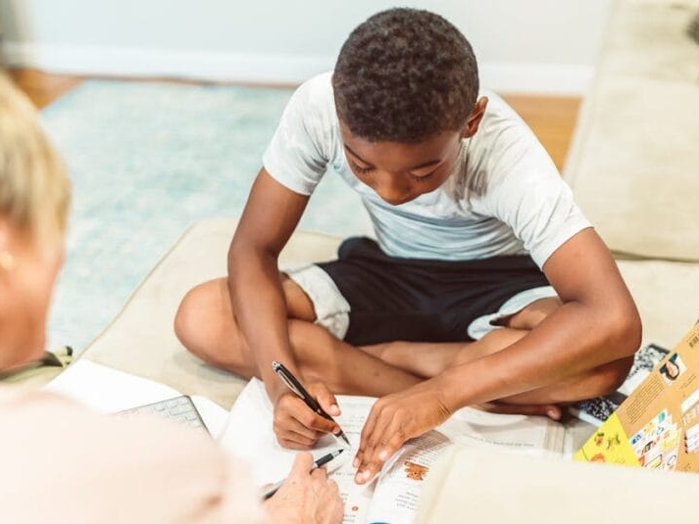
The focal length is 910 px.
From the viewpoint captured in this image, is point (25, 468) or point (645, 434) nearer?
point (25, 468)

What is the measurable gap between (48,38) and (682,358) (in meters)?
2.99

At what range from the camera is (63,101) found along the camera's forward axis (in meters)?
3.15

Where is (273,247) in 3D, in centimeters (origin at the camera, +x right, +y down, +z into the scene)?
(-12, -2, 137)

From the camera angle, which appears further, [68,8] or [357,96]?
[68,8]

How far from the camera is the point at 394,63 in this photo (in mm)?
1067

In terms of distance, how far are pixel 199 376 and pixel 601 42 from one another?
1.64 metres

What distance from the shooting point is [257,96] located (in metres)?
3.15

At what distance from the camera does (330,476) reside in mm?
1124

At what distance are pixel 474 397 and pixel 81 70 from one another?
2694mm

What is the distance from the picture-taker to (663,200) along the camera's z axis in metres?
1.69

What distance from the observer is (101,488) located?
1.67ft

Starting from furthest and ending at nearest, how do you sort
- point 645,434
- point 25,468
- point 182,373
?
1. point 182,373
2. point 645,434
3. point 25,468

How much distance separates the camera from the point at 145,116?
301 cm

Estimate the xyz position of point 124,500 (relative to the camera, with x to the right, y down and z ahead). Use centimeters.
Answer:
(-13, 14, 51)

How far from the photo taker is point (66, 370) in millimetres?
1321

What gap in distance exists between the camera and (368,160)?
1120mm

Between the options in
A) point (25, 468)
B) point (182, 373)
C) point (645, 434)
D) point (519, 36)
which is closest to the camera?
point (25, 468)

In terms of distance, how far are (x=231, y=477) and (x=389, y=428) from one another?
53cm

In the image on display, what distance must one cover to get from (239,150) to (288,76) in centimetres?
64

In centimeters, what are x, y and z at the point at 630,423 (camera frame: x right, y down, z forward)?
(33, 19, 109)

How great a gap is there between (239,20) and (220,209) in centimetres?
110

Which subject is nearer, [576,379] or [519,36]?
[576,379]
